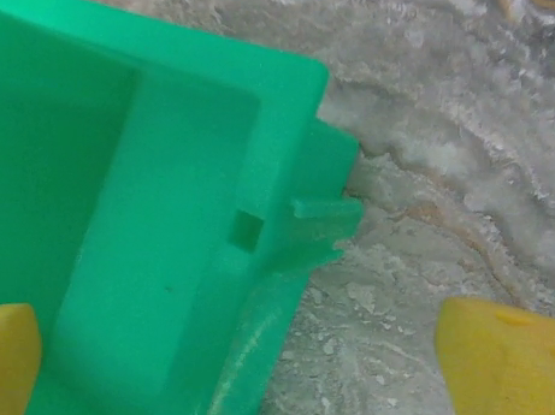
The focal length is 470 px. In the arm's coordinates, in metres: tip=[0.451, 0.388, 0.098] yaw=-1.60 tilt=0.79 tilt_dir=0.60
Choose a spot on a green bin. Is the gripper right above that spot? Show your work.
Green bin: pixel (87, 218)
Where the gripper would land: (238, 323)
Offset right in the image ~ -0.110 m
Offset up in the image ~ 0.024 m
Image right, in the arm's axes = (cos(yaw), sin(yaw)) = (cos(-1.60), sin(-1.60)) = (-0.029, -1.000)
Image up, in the arm's axes = (-sin(yaw), cos(yaw)) = (1.000, -0.029)
Move = offset right * image right + offset up * image up = -0.110 * (-0.029, -1.000) + 0.024 * (1.000, -0.029) = (0.027, 0.109) m
Target = tip + move = (0.451, 0.388) + (0.027, 0.109) = (0.478, 0.497) m
Length of the move = sqrt(0.027**2 + 0.109**2) = 0.112 m
Lined up (within 0.02 m)? 0.112 >= 0.02, so no
